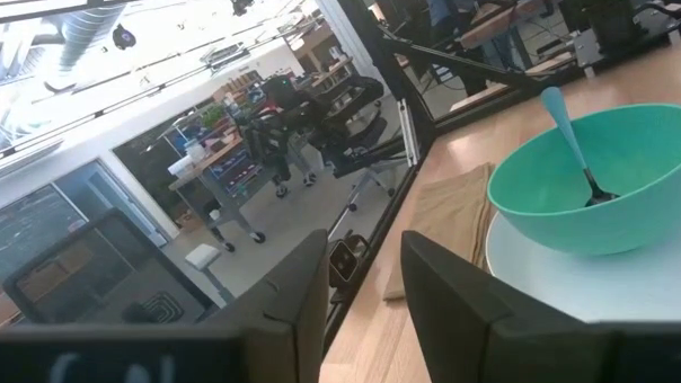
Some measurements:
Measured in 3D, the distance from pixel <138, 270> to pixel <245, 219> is 2.40 m.
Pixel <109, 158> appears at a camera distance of 3.73 m.
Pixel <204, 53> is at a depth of 4.22 m.
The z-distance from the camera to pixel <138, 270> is 1.36 m.
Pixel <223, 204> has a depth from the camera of 3.67 m.
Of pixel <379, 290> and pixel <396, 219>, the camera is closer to pixel <379, 290>.
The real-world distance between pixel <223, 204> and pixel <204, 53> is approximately 1.89 m.
